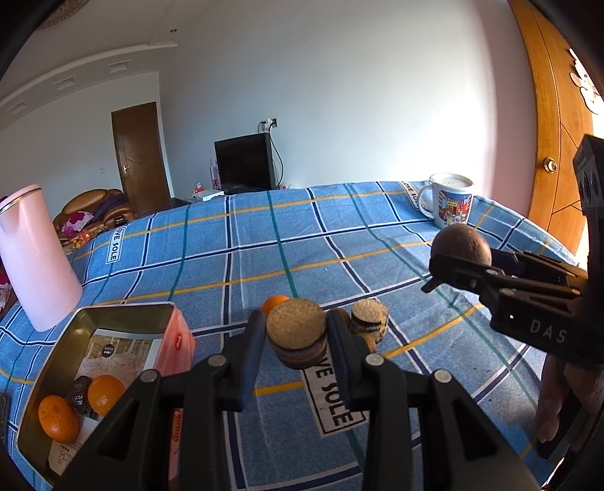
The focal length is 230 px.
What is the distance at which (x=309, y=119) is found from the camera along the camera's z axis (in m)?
1.323

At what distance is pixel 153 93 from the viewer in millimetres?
2802

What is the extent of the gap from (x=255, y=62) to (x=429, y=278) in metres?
2.007

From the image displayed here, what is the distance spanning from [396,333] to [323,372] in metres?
0.079

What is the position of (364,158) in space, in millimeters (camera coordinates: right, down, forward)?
(400, -578, 1201)

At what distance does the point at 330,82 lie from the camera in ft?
3.567

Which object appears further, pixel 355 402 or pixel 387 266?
pixel 387 266

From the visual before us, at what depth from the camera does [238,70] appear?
1499 millimetres

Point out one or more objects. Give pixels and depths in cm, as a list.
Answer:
- tin [125, 314]: 18.5 cm

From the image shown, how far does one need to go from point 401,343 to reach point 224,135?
242.0cm

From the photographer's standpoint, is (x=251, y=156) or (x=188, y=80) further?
(x=188, y=80)

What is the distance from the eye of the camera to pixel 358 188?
441 millimetres

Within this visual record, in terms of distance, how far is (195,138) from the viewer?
248.5 centimetres

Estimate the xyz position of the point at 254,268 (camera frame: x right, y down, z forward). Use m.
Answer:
(-0.056, 0.014, 0.309)

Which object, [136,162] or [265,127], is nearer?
[265,127]

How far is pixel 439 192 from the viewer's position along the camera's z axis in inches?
13.99

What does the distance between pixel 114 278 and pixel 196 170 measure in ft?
9.724

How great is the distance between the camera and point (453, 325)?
0.184 metres
